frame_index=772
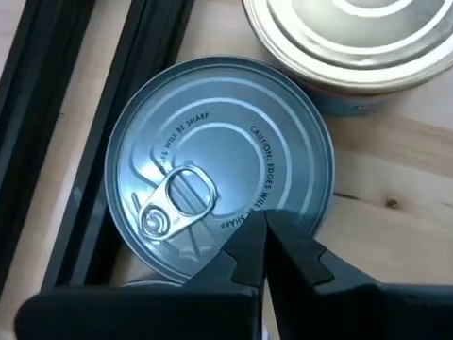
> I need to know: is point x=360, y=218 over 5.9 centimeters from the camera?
yes
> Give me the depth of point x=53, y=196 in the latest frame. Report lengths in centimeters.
approx. 16 centimeters
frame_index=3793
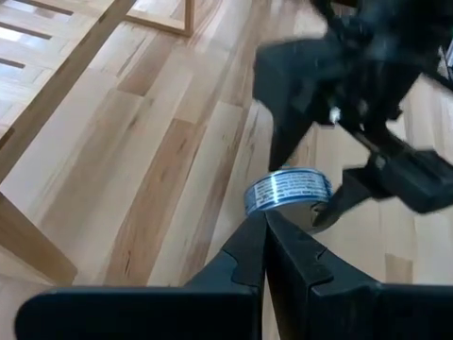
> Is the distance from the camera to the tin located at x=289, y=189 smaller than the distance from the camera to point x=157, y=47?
yes
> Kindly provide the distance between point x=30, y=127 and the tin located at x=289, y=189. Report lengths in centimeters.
approx. 18 centimeters
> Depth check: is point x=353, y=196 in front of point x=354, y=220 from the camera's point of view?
yes
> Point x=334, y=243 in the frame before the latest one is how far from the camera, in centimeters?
approx. 13 centimeters
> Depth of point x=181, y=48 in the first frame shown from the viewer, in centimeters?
approx. 15 centimeters
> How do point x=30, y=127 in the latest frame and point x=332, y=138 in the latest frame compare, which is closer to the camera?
point x=30, y=127 in the latest frame
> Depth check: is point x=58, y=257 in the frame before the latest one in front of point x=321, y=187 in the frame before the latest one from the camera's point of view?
no
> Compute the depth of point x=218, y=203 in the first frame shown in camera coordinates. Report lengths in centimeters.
approx. 11 centimeters
